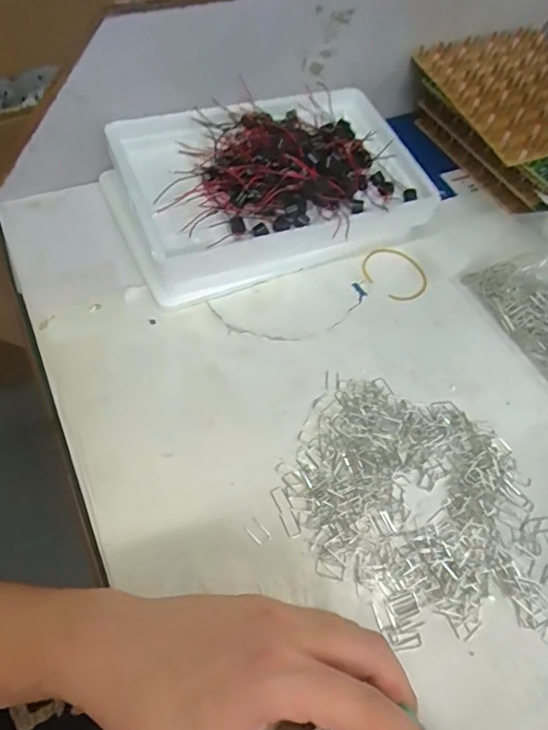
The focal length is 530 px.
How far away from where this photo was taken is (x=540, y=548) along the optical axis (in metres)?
0.325

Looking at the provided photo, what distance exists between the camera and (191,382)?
37.1 cm

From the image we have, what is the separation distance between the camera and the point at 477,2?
1.682 ft

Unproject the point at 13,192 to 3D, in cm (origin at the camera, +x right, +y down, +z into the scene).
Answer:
(-21.3, -14.1, 43.6)

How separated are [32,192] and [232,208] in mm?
179

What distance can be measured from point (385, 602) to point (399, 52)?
19.35 inches

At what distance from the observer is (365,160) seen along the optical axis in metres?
0.456

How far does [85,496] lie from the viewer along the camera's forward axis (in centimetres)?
31.3

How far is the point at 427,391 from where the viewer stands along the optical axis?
0.382 m

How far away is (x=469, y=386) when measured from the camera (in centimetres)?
38.8

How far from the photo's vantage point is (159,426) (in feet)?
1.142

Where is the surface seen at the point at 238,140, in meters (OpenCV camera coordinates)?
(-0.028, -0.180, 0.425)

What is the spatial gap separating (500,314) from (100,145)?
1.197 ft

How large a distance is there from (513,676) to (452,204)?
39.0 centimetres

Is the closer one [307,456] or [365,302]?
[307,456]

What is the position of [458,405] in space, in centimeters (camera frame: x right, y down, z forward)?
(13.1, 2.9, 37.8)

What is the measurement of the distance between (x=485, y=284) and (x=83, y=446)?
0.326 m

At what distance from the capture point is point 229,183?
1.324 ft

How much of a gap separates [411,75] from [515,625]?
506mm

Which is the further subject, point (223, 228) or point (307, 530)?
point (223, 228)

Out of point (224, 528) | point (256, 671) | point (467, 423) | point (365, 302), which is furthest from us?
point (365, 302)

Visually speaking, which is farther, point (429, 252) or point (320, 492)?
point (429, 252)

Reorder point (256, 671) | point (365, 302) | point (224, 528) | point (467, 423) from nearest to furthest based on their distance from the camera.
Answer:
point (256, 671) → point (224, 528) → point (467, 423) → point (365, 302)
